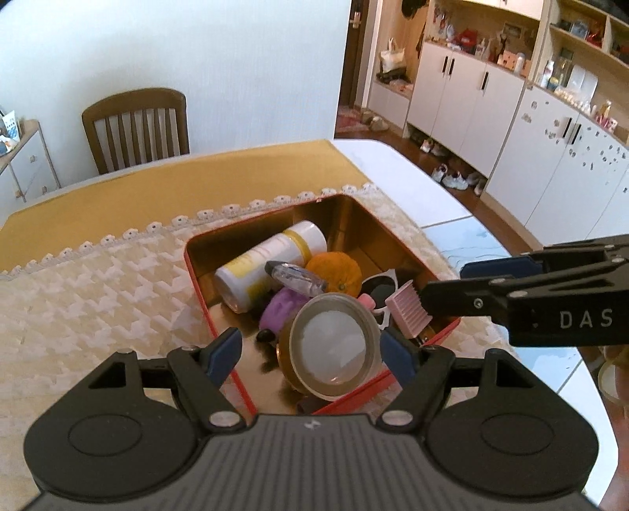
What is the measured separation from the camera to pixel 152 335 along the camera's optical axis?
24.2cm

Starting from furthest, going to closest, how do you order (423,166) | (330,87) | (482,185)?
(423,166)
(482,185)
(330,87)

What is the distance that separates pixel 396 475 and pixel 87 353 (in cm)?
29.7

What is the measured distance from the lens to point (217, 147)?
1.124 metres

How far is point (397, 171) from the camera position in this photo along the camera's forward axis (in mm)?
490

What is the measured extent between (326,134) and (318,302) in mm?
1283

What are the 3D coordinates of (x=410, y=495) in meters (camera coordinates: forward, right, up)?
(0.036, 0.017, -0.040)

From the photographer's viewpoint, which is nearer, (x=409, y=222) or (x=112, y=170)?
(x=409, y=222)

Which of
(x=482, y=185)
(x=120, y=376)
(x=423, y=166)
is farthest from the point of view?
(x=423, y=166)

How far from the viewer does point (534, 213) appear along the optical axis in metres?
1.477

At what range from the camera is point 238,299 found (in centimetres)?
23.1

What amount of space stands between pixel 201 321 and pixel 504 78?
2140 mm

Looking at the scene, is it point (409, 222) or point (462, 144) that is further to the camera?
point (462, 144)

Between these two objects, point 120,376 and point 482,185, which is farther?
point 482,185

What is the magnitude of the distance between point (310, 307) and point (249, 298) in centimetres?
6.5

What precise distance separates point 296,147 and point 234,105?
0.721 m

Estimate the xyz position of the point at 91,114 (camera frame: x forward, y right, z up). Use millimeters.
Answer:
(734, -796, 533)

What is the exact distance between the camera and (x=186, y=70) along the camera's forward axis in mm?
837

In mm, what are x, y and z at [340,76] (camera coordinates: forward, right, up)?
(1108, 126, 815)

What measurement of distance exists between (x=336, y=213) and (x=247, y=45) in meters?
0.960

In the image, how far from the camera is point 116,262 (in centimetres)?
29.5

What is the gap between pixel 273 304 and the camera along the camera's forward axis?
8.69 inches

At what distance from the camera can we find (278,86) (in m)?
1.042
